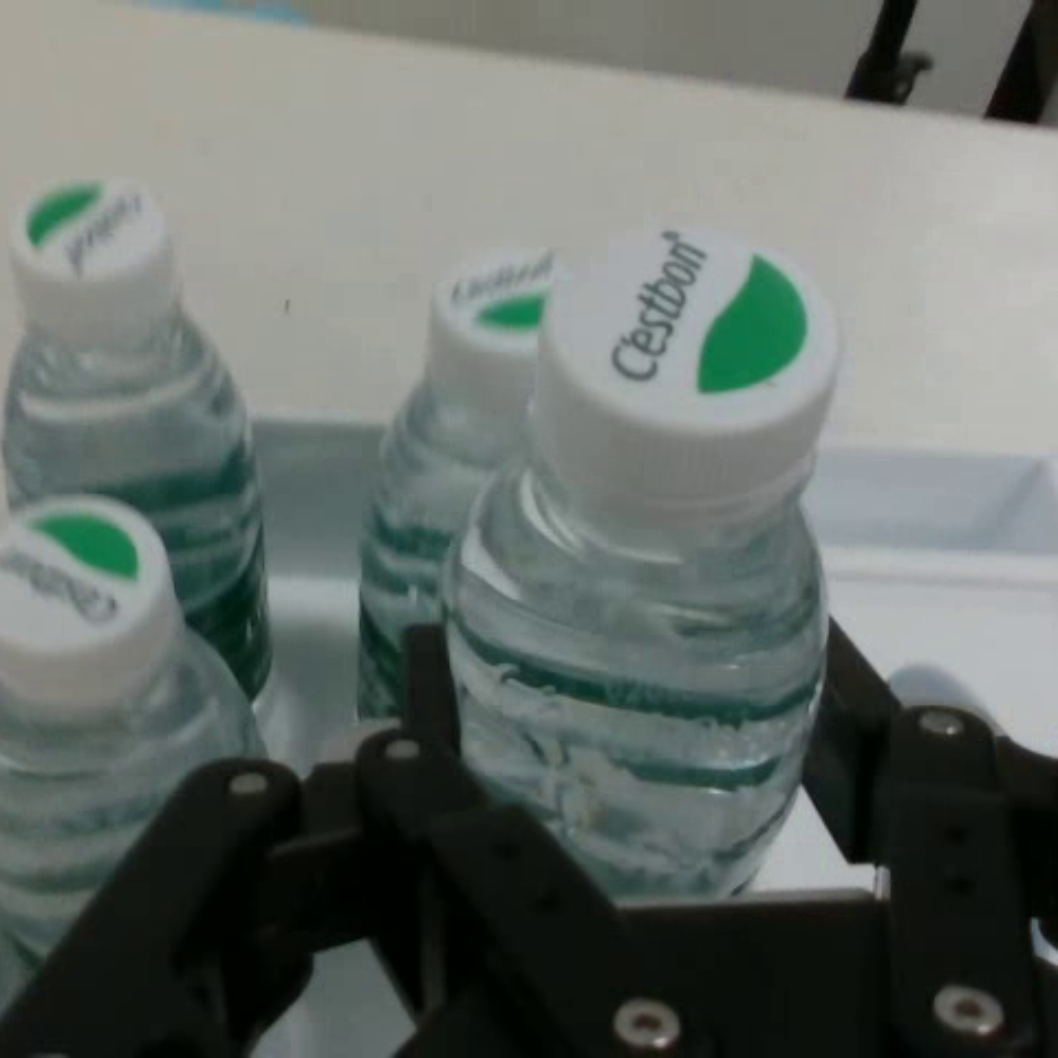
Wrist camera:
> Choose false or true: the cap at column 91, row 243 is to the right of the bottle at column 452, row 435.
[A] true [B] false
B
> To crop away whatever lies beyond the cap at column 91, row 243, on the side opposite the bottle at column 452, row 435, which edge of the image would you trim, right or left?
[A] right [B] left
B
